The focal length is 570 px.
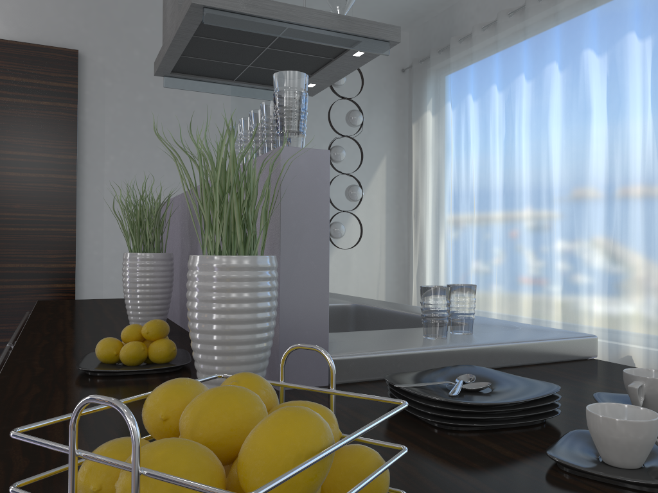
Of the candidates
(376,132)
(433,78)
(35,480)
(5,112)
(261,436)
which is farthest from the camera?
(376,132)

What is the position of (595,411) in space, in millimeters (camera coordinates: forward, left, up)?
(707, -331, -205)

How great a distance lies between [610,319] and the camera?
377 cm

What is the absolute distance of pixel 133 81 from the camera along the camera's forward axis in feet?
13.7

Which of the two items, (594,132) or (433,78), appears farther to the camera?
(433,78)

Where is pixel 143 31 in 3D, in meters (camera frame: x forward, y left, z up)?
(4.20, 1.37, 1.59)

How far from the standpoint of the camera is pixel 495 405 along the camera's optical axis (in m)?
0.78

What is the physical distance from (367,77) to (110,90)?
111 inches

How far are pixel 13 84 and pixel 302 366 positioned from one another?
3.66 meters

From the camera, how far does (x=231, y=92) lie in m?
3.15

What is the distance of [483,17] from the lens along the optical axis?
201 inches

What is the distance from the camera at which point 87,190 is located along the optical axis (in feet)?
13.2

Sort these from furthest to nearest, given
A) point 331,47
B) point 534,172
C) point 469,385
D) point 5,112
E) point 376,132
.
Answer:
point 376,132 > point 534,172 > point 5,112 > point 331,47 > point 469,385

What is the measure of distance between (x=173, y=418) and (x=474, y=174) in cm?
488

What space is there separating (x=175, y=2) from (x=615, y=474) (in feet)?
7.95

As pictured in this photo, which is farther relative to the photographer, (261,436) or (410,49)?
(410,49)

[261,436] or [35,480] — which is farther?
[35,480]

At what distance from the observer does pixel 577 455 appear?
0.68 meters

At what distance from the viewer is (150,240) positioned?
1.69 m

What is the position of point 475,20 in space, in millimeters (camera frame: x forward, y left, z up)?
(5189, -1337, 2063)

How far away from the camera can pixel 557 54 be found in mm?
4245

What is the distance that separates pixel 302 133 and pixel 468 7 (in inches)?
189

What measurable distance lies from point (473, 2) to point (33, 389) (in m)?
5.22
